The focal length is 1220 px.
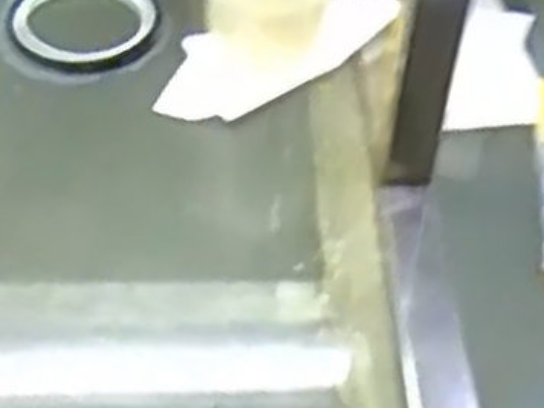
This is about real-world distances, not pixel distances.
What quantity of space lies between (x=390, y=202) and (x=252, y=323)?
4.36 inches

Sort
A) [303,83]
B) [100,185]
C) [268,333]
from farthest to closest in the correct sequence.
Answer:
[303,83] > [100,185] > [268,333]

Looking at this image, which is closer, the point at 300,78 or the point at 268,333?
the point at 268,333

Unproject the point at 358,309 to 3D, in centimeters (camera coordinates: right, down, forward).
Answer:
(4.3, 5.3, 61.4)

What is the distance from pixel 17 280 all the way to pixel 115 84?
0.15 metres

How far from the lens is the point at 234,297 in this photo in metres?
0.61

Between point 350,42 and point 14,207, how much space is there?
233 millimetres

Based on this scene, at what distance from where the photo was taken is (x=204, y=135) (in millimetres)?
691

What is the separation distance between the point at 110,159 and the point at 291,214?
0.10m

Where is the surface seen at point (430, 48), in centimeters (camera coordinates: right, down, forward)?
(7.6, -7.5, 61.0)

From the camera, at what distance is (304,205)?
25.86 inches

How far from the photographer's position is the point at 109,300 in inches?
23.89

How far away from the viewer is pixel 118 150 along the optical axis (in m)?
0.68

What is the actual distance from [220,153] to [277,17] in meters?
0.09

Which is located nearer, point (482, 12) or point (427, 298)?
point (427, 298)

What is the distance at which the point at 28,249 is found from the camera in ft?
2.04

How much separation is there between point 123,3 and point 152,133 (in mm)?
103

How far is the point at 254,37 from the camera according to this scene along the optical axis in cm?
72.6

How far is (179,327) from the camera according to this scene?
0.60 m

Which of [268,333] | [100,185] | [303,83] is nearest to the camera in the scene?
[268,333]

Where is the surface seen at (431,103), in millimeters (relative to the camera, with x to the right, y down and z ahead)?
(80, -50, 629)

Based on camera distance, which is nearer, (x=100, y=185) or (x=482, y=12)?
(x=100, y=185)

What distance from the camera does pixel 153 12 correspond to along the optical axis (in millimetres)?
751
